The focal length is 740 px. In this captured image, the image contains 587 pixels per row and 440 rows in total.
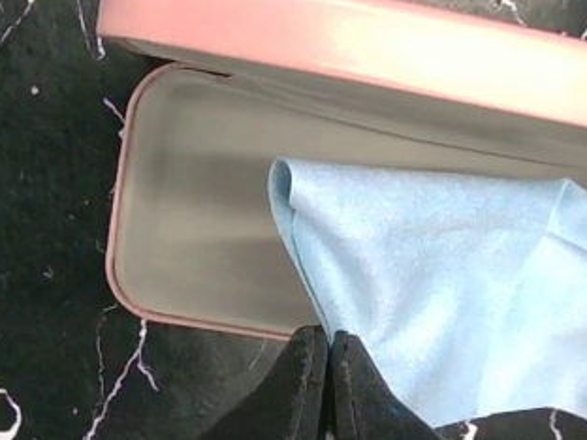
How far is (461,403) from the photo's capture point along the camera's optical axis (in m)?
0.173

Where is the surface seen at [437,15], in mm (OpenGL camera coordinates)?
(24, 33, -122)

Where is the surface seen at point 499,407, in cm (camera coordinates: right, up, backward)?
(5.1, -4.6, -17.7)

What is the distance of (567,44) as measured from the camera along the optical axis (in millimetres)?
124

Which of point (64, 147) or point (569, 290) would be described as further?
point (64, 147)

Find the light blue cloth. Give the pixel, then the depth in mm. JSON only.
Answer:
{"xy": [503, 292], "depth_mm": 170}

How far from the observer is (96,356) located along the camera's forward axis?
218 millimetres

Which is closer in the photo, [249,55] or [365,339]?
[249,55]

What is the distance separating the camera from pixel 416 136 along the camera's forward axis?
0.200 metres

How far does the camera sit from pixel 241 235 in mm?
210

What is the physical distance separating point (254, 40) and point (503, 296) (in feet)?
0.289

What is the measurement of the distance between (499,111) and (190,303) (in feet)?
0.352

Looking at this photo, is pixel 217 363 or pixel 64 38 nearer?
pixel 64 38

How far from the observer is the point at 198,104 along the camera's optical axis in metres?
0.200

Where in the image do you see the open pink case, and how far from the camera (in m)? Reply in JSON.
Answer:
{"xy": [503, 66], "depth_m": 0.123}

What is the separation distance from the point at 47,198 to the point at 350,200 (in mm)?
96

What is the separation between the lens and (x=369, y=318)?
0.159 metres

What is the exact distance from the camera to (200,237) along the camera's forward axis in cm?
20.9

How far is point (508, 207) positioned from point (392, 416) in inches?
3.27
